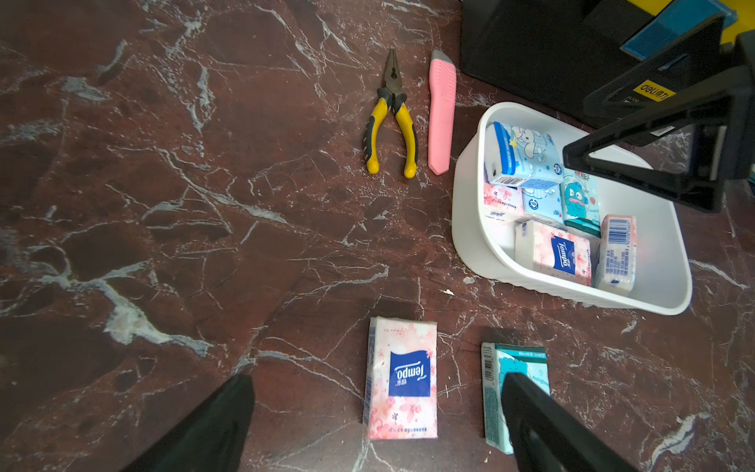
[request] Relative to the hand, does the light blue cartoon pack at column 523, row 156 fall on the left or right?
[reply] Right!
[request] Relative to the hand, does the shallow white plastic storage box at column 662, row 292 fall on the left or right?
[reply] Right!
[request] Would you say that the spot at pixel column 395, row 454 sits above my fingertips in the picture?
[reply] No.
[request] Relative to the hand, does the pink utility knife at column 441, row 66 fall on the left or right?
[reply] Right!
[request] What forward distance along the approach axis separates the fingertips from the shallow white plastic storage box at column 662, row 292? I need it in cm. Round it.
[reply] 15 centimetres from the fingertips.
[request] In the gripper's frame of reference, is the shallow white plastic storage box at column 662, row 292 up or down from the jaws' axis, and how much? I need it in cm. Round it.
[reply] Go 8 centimetres down.
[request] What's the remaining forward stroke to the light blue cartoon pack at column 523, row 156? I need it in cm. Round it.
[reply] Estimated 19 centimetres.
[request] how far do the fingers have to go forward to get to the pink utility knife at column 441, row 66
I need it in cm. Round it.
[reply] Around 31 centimetres forward.
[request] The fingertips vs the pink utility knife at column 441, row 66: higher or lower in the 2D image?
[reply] The fingertips are lower in the 2D image.
